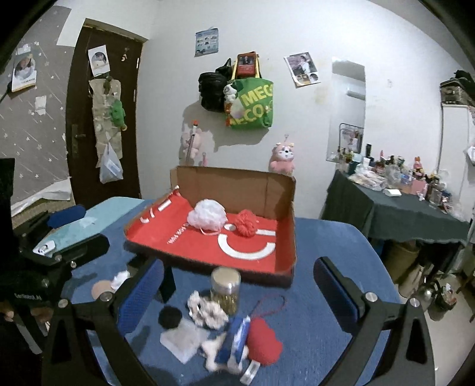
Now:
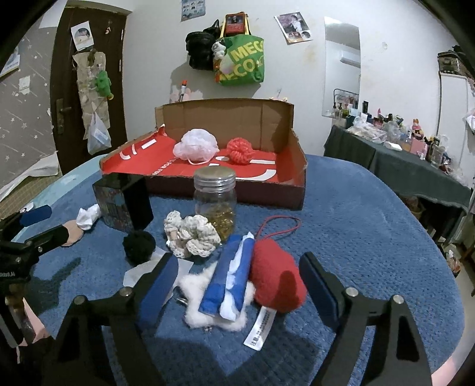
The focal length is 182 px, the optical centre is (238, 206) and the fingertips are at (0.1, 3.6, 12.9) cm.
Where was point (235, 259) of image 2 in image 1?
[237, 334]
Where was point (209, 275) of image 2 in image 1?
[221, 341]
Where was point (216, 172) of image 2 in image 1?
[227, 278]
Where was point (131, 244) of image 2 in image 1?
[166, 318]
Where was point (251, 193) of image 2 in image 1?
[252, 277]
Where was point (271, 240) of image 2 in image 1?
[262, 320]
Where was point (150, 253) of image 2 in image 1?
[179, 322]
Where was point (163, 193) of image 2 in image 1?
[182, 265]
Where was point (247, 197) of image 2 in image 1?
[249, 278]
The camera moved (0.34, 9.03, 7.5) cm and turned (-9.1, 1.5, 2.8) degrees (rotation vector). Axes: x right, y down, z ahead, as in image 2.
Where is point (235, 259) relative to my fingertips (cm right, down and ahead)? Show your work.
Same point in image 1: (237, 334)
Lens distortion: too large to triangulate
Estimated depth ≈ 14.1 cm
Right of the camera ≈ -0.2 cm
Down from the camera ≈ 4.3 cm
From the fingertips = (right, down, depth) − fingertips = (-0.2, 4.3, 14.1) − (0.1, 3.6, 12.9) = (-0.3, 0.7, 1.2) cm
Between the fingers? maybe
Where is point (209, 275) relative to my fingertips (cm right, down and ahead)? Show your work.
Same point in image 1: (221, 341)
Lens distortion: too large to triangulate
Estimated depth ≈ 14.2 cm
Right of the camera ≈ -2.3 cm
Down from the camera ≈ 5.8 cm
From the fingertips = (right, down, depth) − fingertips = (-2.3, 5.8, 14.2) − (0.1, 3.6, 12.9) = (-2.4, 2.2, 1.3) cm
Between the fingers? no
